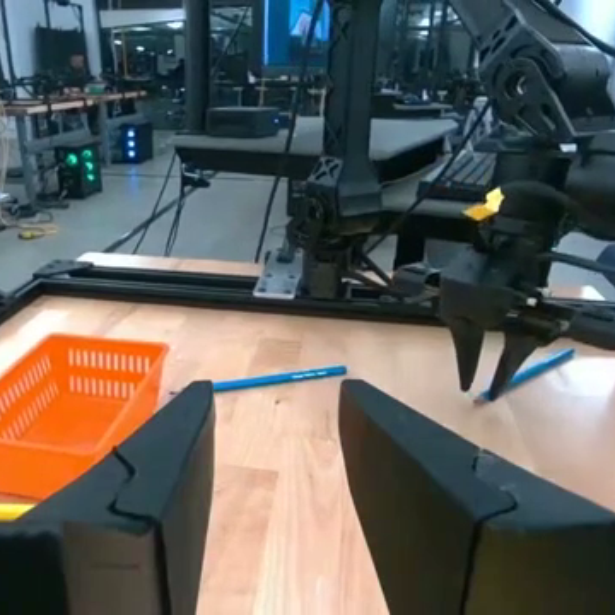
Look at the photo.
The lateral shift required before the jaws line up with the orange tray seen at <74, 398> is 15.0 cm left.
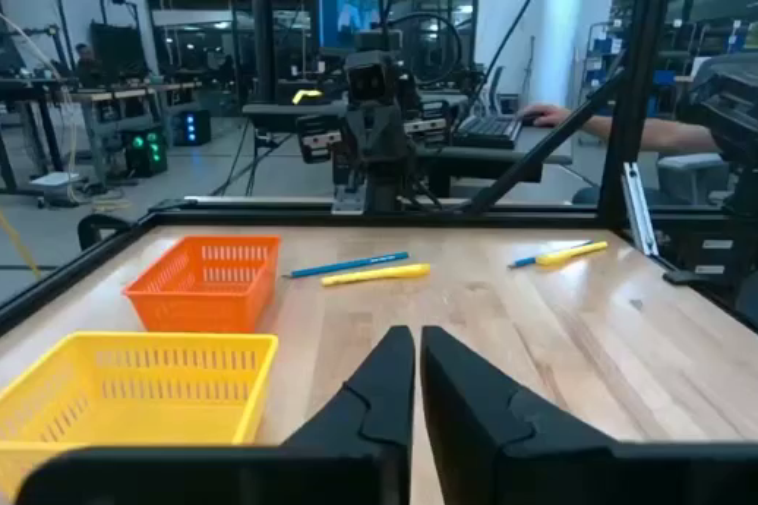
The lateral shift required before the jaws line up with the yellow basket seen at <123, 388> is 20.0 cm left.
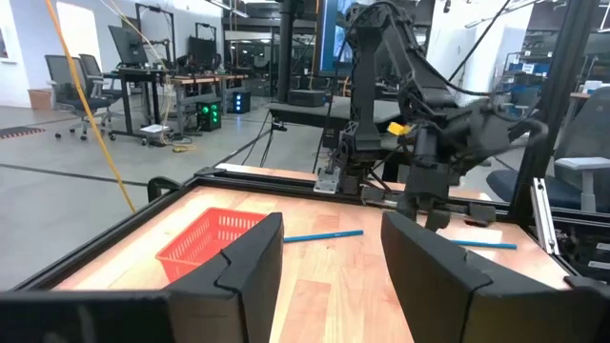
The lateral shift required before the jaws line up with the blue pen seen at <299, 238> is 2.5 cm left.
